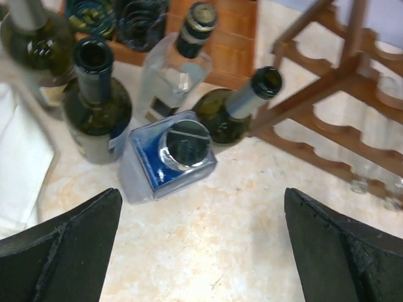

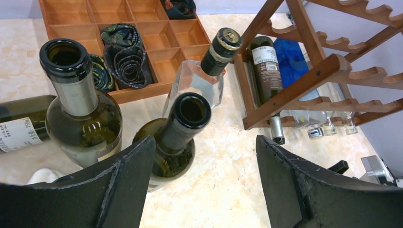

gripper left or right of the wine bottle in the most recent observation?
right
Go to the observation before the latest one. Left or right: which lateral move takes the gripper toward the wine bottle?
left
